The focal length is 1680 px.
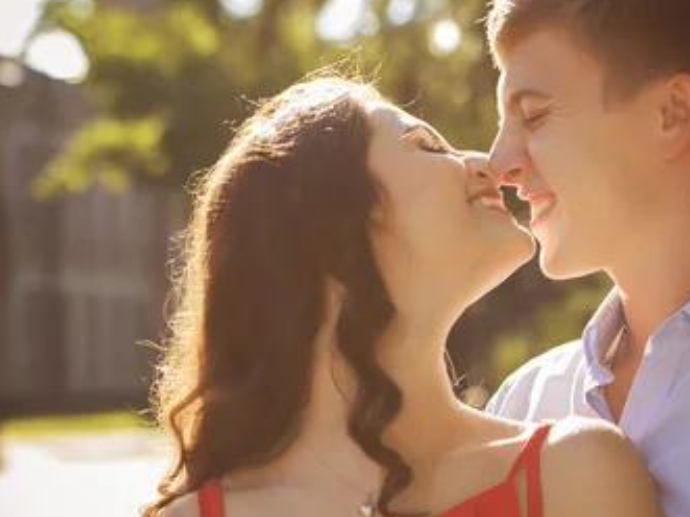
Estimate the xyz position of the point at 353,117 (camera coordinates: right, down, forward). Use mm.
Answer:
(15, -240, 2884)

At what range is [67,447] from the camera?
2827 cm

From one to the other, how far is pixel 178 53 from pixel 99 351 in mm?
20308

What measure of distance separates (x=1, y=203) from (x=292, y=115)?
3942 cm

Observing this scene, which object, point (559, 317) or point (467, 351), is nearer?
point (559, 317)

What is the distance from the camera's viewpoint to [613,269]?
3.07 m

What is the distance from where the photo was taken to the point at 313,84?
3.06m

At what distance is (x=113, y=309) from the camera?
49.7 metres

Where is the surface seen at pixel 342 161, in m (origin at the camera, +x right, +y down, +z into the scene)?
(0.00, -0.16, 2.84)

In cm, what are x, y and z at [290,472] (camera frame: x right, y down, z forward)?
(-9, 35, 277)

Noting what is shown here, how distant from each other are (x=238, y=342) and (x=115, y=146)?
72.8ft

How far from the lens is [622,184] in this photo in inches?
118

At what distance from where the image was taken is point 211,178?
3.05 m

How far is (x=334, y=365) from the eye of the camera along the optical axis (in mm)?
2839

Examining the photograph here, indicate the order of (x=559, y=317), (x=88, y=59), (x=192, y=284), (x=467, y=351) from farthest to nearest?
(x=88, y=59)
(x=467, y=351)
(x=559, y=317)
(x=192, y=284)

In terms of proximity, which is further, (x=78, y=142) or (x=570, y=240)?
(x=78, y=142)

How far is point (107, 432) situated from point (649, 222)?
30.4m

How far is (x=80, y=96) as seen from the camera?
48281 millimetres

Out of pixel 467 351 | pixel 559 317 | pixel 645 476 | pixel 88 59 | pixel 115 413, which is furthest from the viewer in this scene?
pixel 115 413

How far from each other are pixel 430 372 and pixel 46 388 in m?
43.7

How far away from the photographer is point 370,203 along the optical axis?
9.27ft

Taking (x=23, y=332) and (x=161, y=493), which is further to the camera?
(x=23, y=332)

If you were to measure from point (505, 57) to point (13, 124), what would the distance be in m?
43.7
